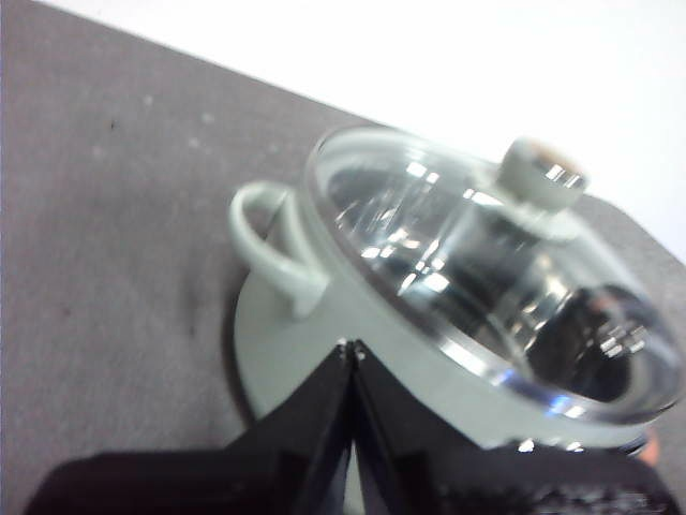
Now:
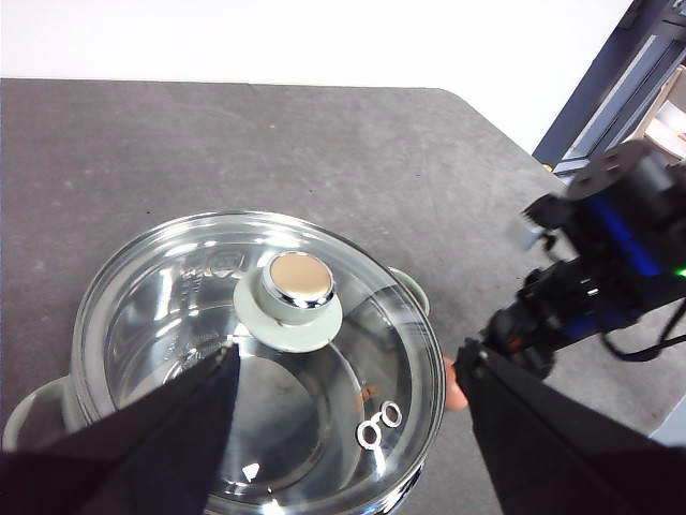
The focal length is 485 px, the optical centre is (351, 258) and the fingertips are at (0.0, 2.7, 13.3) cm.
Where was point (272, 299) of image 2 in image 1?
[525, 163]
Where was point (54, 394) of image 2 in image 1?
[275, 201]
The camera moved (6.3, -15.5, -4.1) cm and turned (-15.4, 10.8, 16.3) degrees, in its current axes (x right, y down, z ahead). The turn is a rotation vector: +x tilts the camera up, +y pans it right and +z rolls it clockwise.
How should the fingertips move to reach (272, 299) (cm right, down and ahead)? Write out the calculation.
Same point in image 1: (525, 163)
Lens distortion: small
With the camera's turn undone = (525, 163) rotated by (15.4, -10.8, -16.3) degrees = (386, -11)
Disparity in y = -11 - 299 = -310 px
Pixels from centre = -11 - 258 = -269 px
Depth = (focal length * move down - pixels from centre * move ahead) / disparity = (485 * (-15.5) - (-269) * (-4.1)) / (-310) = (-7517.5 - 1102.9) / (-310) = -8620.4 / (-310) = 27.8 cm
Right of the camera = (x - centre x) * depth / focal length = (272 - 351) * 27.8 / 485 = -4.5 cm
Down from the camera = (y - centre y) * depth / focal length = (299 - 258) * 27.8 / 485 = 2.4 cm
Offset = (right, down, depth) - fingertips = (-4.5, 2.4, 27.8) - (0.0, 2.7, 13.3) = (-4.5, -0.3, 14.5) cm
Between the fingers? no
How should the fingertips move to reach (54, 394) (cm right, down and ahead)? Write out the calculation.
Same point in image 1: (275, 201)
Lens distortion: small
With the camera's turn undone = (275, 201) rotated by (15.4, -10.8, -16.3) degrees = (135, 97)
Disparity in y = 97 - 394 = -297 px
Pixels from centre = 97 - 258 = -161 px
Depth = (focal length * move down - pixels from centre * move ahead) / disparity = (485 * (-15.5) - (-161) * (-4.1)) / (-297) = (-7517.5 - 660.1) / (-297) = -8177.6 / (-297) = 27.5 cm
Right of the camera = (x - centre x) * depth / focal length = (54 - 351) * 27.5 / 485 = -16.8 cm
Down from the camera = (y - centre y) * depth / focal length = (394 - 258) * 27.5 / 485 = 7.7 cm
Offset = (right, down, depth) - fingertips = (-16.8, 7.7, 27.5) - (0.0, 2.7, 13.3) = (-16.8, 5.0, 14.2) cm
Between the fingers? no
